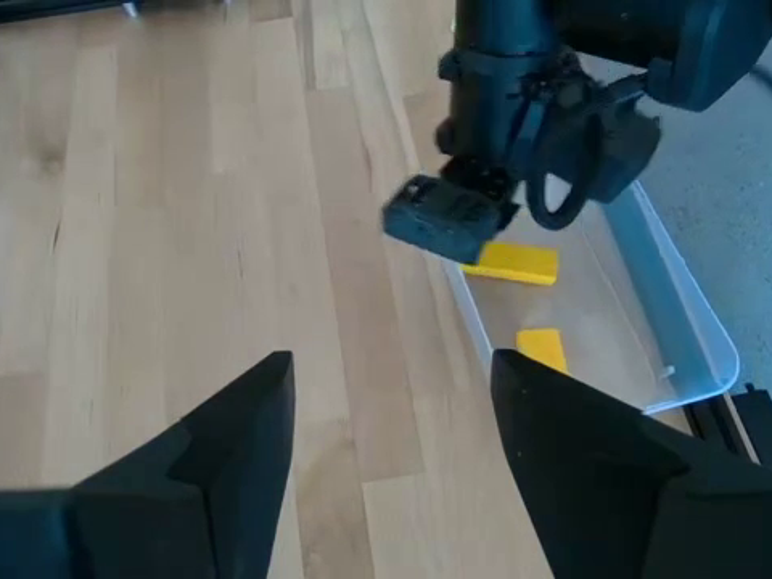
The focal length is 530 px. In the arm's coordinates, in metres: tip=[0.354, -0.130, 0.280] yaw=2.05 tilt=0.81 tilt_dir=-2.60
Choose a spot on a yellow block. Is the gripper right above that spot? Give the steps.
Yellow block: at (537, 343)
Where the gripper would land: (387, 493)
Offset right in the image: about 0.113 m
Offset up in the image: about 0.102 m
Image right, in the arm's axes = (cos(yaw), sin(yaw)) = (cos(2.05), sin(2.05)) = (-0.461, 0.887)
Image up, in the arm's axes = (-sin(yaw), cos(yaw)) = (-0.887, -0.461)
Move = offset right * image right + offset up * image up = 0.113 * (-0.461, 0.887) + 0.102 * (-0.887, -0.461) = (-0.143, 0.053) m
New position = tip + move = (0.354, -0.130) + (-0.143, 0.053) = (0.211, -0.077) m
Length of the move = sqrt((-0.143)^2 + 0.053^2) = 0.153 m
Lined up (within 0.02 m)? 0.153 >= 0.02, so no
